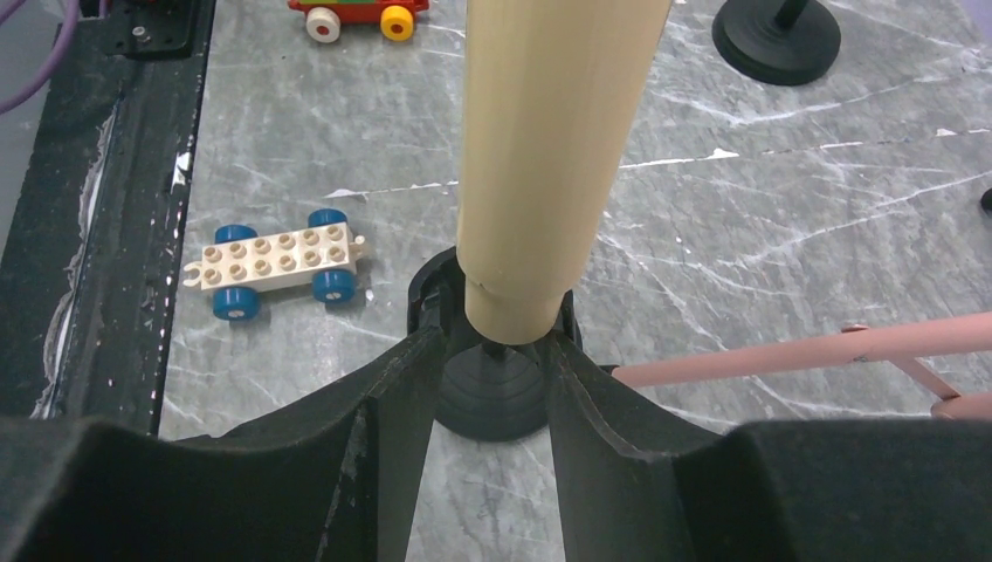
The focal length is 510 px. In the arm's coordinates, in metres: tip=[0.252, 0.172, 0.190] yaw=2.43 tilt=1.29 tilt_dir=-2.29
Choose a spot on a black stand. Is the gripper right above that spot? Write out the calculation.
Black stand: at (776, 40)
Going straight down, the gripper lands at: (485, 342)
Gap right in the image ≈ 0.247 m
Gap up in the image ≈ 0.325 m
Image right, in the arm's axes = (cos(yaw), sin(yaw)) = (cos(2.43), sin(2.43)) = (-0.757, 0.653)
Image up, in the arm's axes = (-sin(yaw), cos(yaw)) = (-0.653, -0.757)
Move = gap right * image right + gap up * image up = 0.247 * (-0.757, 0.653) + 0.325 * (-0.653, -0.757) = (-0.399, -0.085) m
Target = tip + move = (0.252, 0.172) + (-0.399, -0.085) = (-0.147, 0.087) m
Length of the move = sqrt((-0.399)^2 + (-0.085)^2) = 0.408 m
Lined up (within 0.02 m)? 0.408 >= 0.02, so no
